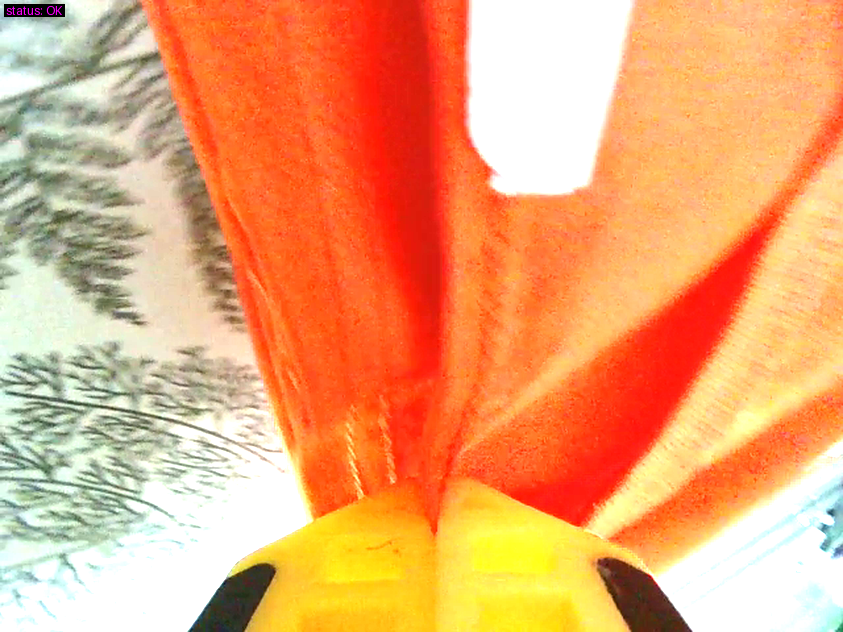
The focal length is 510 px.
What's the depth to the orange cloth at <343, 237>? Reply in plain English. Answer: It's roughly 7 centimeters from the lens.
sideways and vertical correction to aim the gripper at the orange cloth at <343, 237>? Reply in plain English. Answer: 1 centimeter to the left and 5 centimeters up.
